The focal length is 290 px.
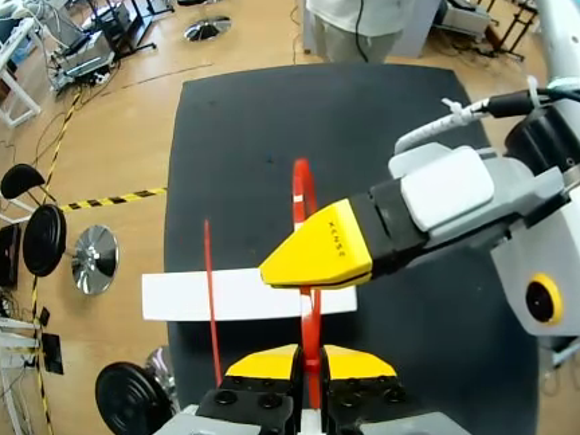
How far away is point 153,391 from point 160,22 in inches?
110.29

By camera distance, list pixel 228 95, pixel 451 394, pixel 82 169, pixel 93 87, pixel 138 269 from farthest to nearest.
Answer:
pixel 93 87
pixel 82 169
pixel 138 269
pixel 228 95
pixel 451 394

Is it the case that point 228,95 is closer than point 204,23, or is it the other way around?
point 228,95

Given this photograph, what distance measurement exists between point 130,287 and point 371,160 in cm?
127.9

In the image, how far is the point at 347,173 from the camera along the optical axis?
0.498m

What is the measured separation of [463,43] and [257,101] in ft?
7.506

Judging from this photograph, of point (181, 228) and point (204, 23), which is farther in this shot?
point (204, 23)

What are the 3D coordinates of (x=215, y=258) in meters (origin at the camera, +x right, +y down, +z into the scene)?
(-0.125, 0.067, 0.460)

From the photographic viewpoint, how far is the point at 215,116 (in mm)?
556

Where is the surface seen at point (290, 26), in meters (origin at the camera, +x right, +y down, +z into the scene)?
(-0.027, -1.441, 1.795)

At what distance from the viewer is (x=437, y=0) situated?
1.158m

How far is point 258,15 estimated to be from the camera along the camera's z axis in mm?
1880

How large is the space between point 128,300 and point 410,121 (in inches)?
55.15

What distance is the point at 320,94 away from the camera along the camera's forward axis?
22.10 inches

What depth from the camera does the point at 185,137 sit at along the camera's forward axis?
0.543m

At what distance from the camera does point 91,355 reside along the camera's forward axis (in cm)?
112.2

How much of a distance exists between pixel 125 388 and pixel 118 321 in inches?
22.70

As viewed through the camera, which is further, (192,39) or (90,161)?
(192,39)

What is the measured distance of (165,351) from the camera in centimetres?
111.2

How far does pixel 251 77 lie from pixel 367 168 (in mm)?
337

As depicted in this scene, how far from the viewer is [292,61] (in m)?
1.649

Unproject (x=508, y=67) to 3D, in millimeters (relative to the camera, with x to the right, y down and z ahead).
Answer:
(1851, -1339, 1669)

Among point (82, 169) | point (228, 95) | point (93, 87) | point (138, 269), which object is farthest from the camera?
point (93, 87)
